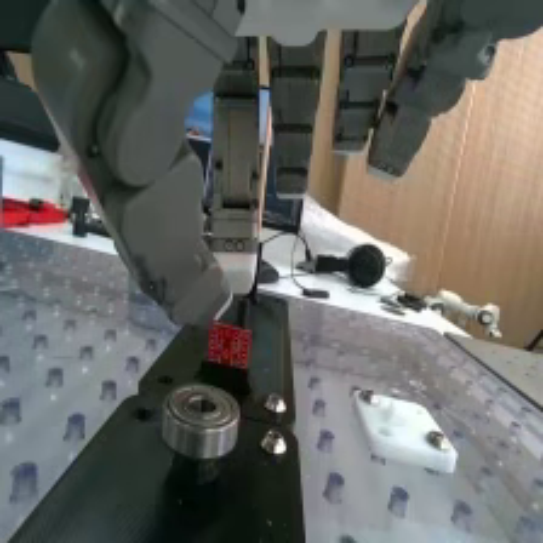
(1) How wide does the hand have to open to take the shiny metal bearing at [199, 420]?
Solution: roughly 2.2cm
